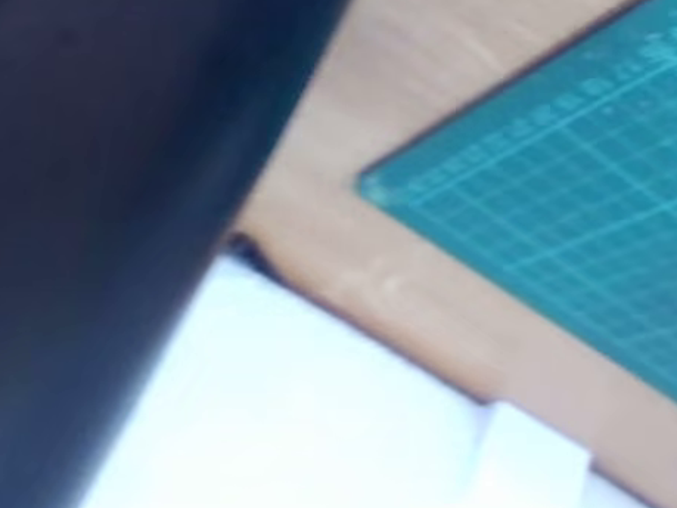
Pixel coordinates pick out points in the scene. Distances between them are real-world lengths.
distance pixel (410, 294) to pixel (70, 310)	42.6 centimeters
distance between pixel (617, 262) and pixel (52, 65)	35.3 centimeters
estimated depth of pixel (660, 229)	44.9 centimeters
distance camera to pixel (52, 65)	17.3 centimeters
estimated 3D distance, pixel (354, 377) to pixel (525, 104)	26.3 centimeters
